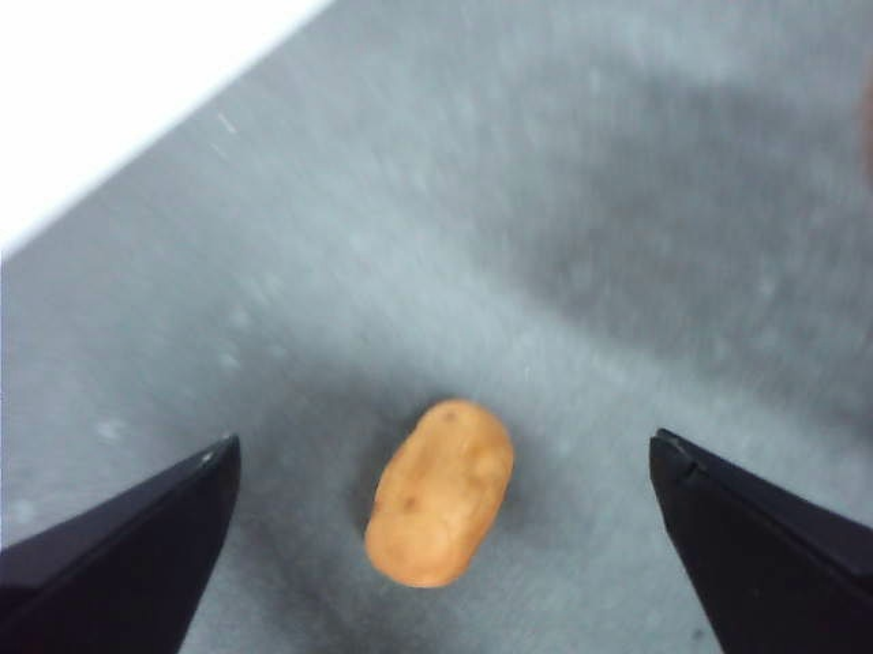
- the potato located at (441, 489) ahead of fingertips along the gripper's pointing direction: 5 in
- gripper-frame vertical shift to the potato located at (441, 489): 4 in down
